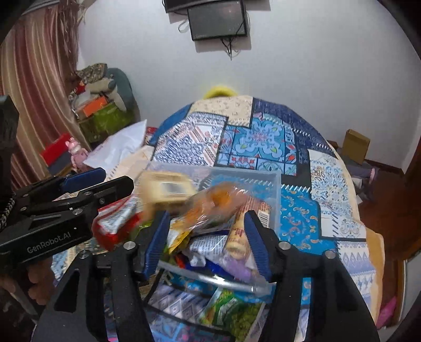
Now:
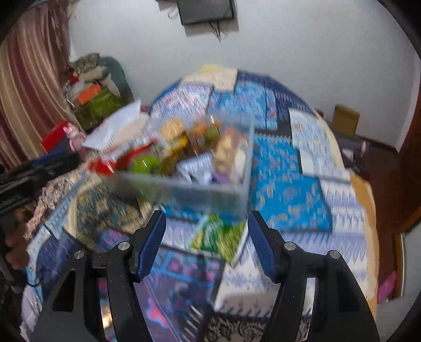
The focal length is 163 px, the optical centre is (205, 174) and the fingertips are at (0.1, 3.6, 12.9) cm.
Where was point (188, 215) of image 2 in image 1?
[200, 288]
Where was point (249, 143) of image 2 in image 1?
[271, 210]
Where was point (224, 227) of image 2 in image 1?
[238, 309]
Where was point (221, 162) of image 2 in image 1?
[236, 249]
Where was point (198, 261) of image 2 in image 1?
[209, 335]
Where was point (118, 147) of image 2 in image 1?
[118, 210]
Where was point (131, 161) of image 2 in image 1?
[133, 230]
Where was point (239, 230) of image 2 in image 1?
[253, 311]
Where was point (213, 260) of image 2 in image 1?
[224, 334]
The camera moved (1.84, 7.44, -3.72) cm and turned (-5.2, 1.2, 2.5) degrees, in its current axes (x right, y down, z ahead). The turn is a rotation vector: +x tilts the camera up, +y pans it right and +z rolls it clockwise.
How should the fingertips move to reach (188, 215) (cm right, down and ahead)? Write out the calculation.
Same point in image 1: (200, 288)
Lens distortion: too large to triangulate
Depth by eye ≈ 22.7 cm
Right of the camera ≈ -2.5 cm
Down from the camera ≈ 5.9 cm
From the fingertips = (right, down, depth) - fingertips = (-2.5, 5.9, 22.7) - (0.1, 3.6, 12.9) = (-2.6, 2.3, 9.8) cm
Between the fingers? no
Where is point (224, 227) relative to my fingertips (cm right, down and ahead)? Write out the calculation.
Same point in image 1: (238, 309)
Lens distortion: too large to triangulate
Depth by eye ≈ 18.8 cm
Right of the camera ≈ 2.2 cm
Down from the camera ≈ 6.4 cm
From the fingertips = (right, down, depth) - fingertips = (2.2, 6.4, 18.8) - (0.1, 3.6, 12.9) = (2.1, 2.8, 5.9) cm
Between the fingers? no
